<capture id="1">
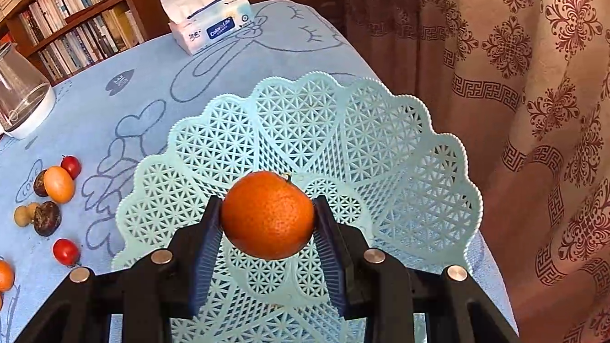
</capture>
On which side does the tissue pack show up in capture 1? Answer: left
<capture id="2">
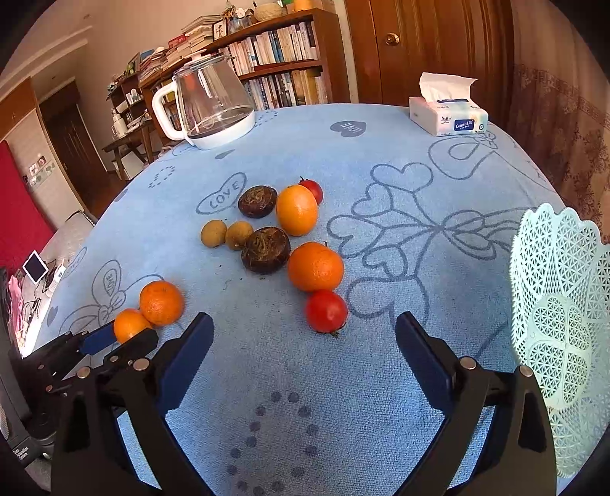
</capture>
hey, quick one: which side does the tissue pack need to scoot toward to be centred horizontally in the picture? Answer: left
